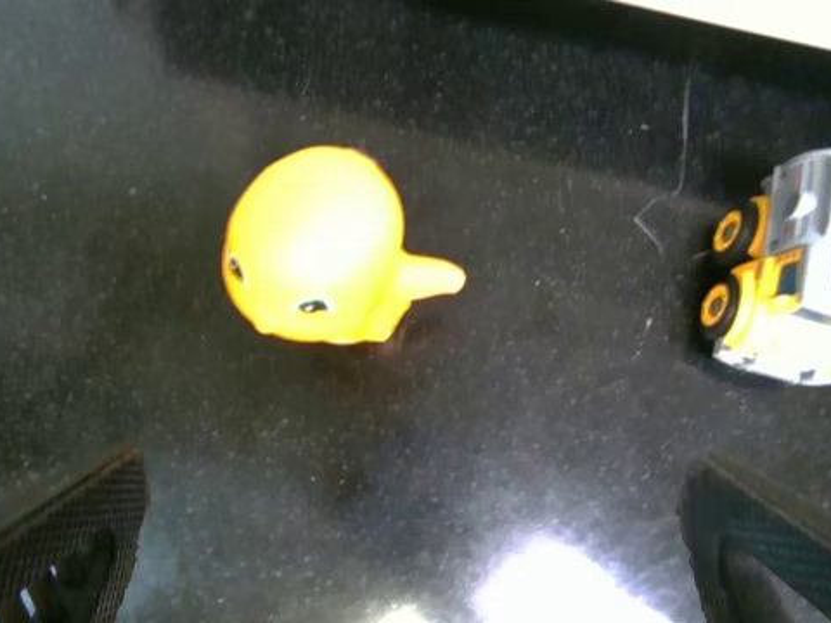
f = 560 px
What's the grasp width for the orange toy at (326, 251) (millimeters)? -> Probably around 68mm.
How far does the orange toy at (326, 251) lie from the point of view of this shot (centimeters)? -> Maybe 18cm.
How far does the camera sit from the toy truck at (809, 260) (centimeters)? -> The toy truck at (809, 260) sits about 24cm away.
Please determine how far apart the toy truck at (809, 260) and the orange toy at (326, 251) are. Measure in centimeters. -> Around 21cm.
